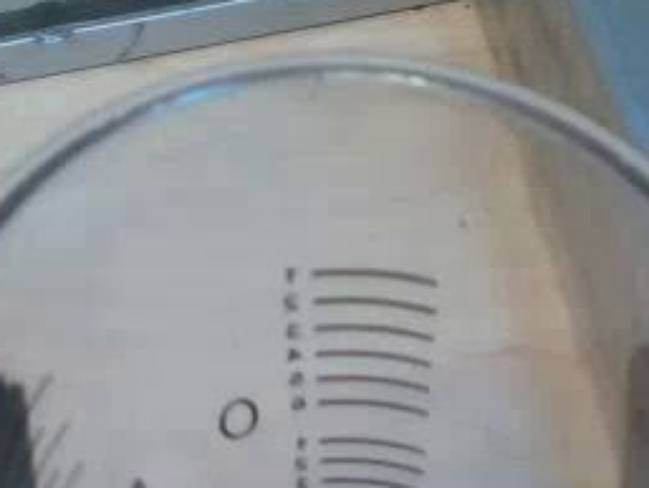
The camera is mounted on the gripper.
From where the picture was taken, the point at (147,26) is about 286 mm away.
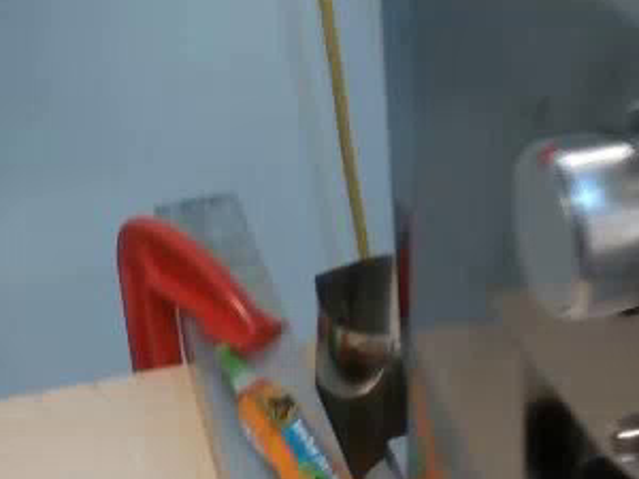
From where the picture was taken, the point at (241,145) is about 1193 mm away.
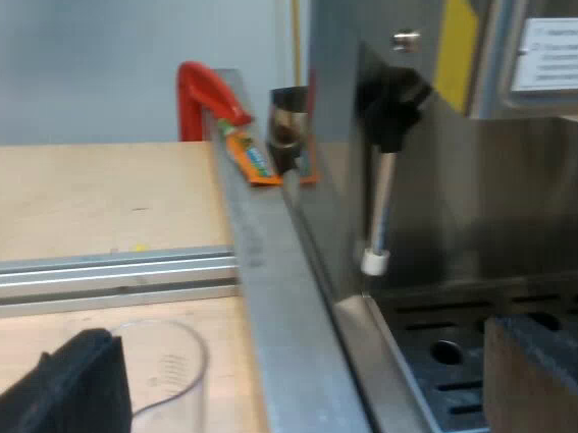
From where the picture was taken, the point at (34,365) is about 404 mm away.
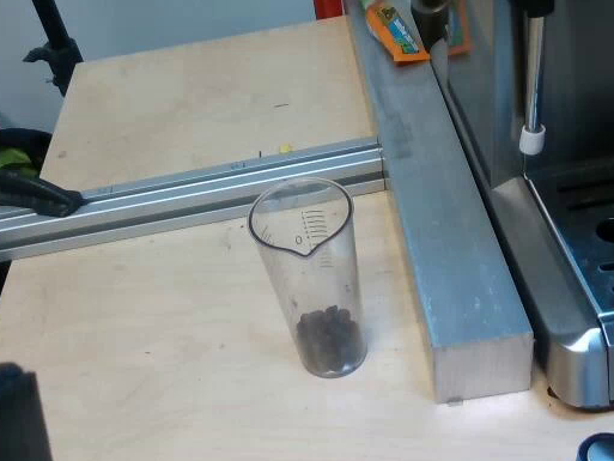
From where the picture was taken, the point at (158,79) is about 696 mm away.
